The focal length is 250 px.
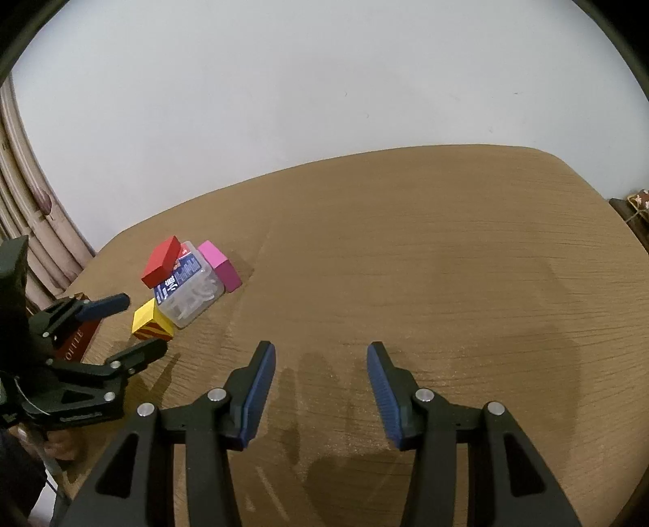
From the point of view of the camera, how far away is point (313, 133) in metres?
0.40

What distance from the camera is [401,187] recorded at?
0.27m

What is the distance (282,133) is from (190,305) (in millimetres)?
359

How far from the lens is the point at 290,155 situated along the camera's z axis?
43.6cm

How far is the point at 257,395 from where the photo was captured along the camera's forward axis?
84mm

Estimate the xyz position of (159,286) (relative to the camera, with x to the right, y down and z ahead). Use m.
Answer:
(-0.152, 0.008, 0.200)

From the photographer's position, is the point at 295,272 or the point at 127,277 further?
the point at 127,277

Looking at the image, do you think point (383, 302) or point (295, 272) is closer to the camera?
point (383, 302)

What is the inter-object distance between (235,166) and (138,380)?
441 mm

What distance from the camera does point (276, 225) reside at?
28.7 cm

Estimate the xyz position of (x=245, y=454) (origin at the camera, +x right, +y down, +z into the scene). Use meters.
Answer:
(-0.044, 0.105, 0.116)

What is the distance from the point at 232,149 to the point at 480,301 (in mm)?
492

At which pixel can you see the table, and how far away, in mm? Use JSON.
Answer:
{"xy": [446, 251], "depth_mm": 183}

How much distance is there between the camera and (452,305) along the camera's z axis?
149 millimetres

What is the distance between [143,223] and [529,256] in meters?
0.81

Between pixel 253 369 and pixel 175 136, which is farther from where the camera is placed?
pixel 175 136

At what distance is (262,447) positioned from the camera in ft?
0.39

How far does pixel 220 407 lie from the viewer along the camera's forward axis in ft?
0.23
